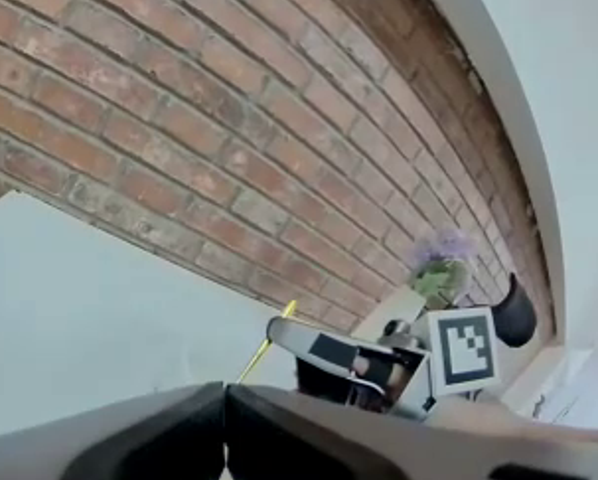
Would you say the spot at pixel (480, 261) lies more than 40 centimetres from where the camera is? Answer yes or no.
Yes.
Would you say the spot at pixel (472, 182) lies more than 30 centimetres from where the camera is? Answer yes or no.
Yes.
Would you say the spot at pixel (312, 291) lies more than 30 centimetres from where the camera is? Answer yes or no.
Yes.
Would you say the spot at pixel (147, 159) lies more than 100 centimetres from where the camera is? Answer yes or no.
No.
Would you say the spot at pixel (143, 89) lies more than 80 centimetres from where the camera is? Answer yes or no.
No.
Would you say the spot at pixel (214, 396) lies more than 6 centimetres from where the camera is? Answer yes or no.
Yes.
